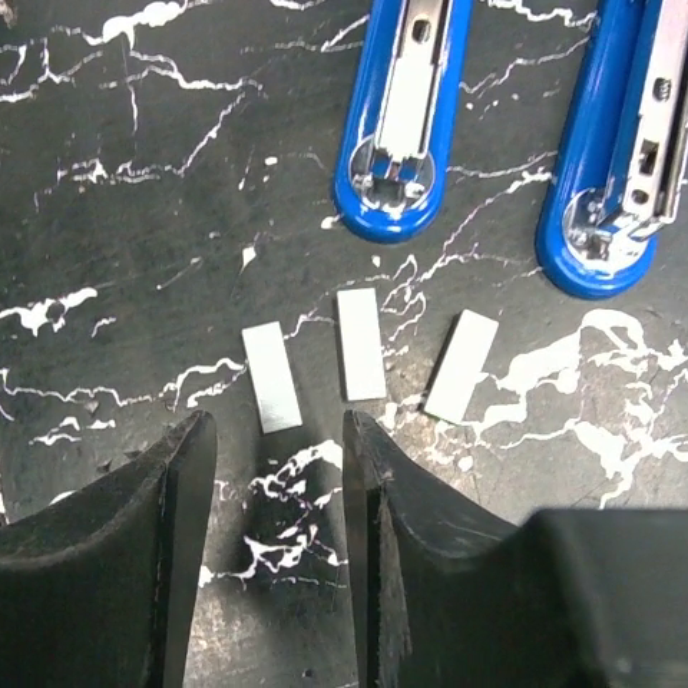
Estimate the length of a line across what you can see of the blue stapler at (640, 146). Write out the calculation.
Physical span ≈ 4.0 cm
Edge pixels: (566, 128), (685, 158)
Apparent span = √((685 - 566)² + (158 - 128)²) = 123 px
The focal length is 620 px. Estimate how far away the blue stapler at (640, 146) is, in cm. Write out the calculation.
Depth = focal length × physical span / apparent span = 620 × 4.0 / 123 = 20.2 cm
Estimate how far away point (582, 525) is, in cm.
3.4
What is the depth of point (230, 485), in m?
0.198
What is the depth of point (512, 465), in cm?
19.8
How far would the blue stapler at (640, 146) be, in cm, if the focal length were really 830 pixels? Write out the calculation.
Depth = focal length × physical span / apparent span = 830 × 4.0 / 123 = 27.0 cm
